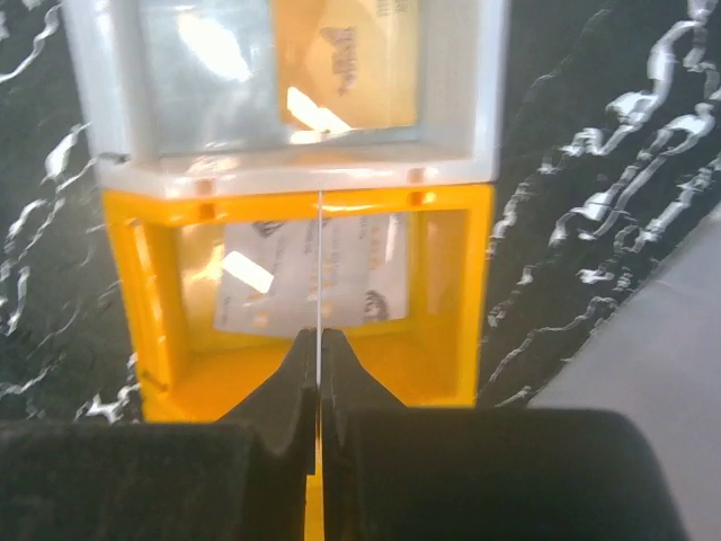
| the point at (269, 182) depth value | 20 cm. |
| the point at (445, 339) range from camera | 26 cm. |
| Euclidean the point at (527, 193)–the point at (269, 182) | 18 cm. |
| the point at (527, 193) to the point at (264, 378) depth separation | 4 cm. |
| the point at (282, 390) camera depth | 9 cm. |
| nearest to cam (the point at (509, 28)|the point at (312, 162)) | The point at (312, 162). |
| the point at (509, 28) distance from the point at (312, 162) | 15 cm. |
